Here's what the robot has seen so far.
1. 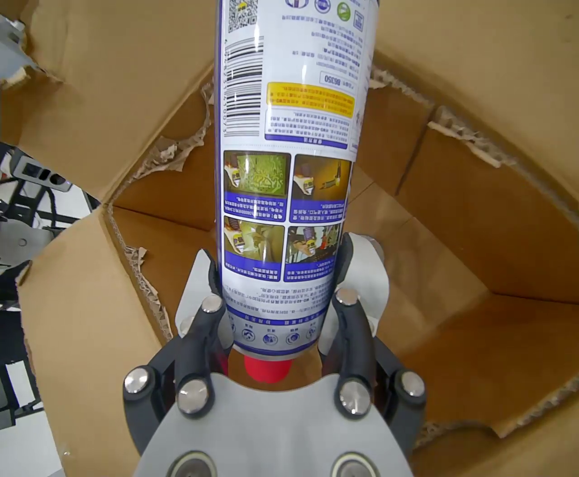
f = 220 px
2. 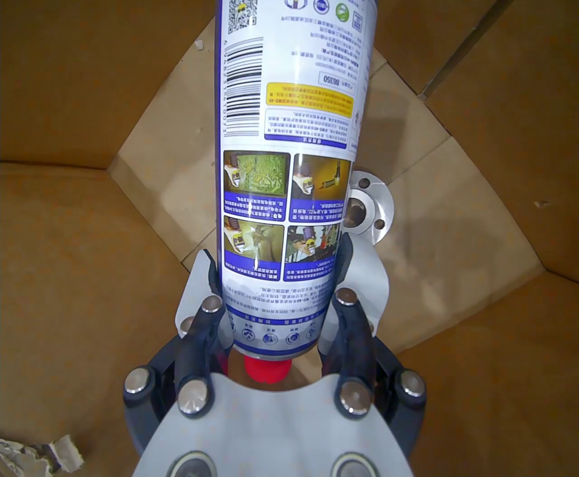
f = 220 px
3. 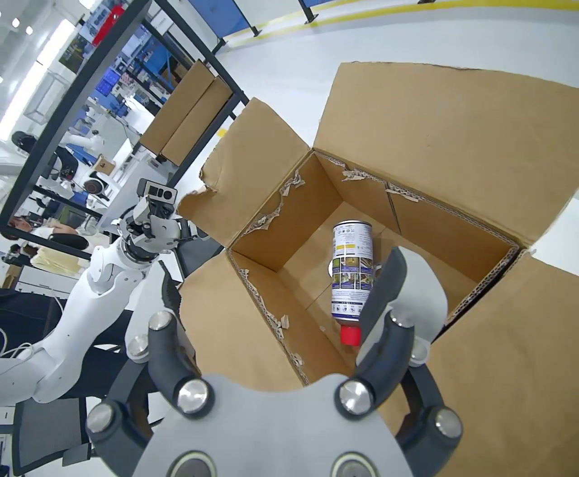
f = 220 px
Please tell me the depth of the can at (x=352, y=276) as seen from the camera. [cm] 32.2cm or so.
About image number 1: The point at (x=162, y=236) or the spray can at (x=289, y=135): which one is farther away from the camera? That would be the point at (x=162, y=236).
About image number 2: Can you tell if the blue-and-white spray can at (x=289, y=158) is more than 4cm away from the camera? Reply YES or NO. YES
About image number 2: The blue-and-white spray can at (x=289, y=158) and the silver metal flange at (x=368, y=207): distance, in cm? Estimated: 10.2cm.
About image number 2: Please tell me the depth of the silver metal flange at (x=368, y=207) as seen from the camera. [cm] Estimated at 15.6cm.
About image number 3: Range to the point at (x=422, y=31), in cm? 127.2cm or so.
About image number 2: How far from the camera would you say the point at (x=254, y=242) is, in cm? Estimated at 8.3cm.
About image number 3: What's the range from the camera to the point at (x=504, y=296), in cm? I'd estimate 16.6cm.
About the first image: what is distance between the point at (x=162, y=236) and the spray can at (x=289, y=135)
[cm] My estimate is 20.5cm.
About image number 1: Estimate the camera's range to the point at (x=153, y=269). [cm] Roughly 19.4cm.
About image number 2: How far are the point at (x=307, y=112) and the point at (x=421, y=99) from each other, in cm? Best guess: 11.7cm.
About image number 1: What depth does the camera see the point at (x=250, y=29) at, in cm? Somewhere near 6.4cm.
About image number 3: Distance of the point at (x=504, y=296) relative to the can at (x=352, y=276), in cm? roughly 17.5cm
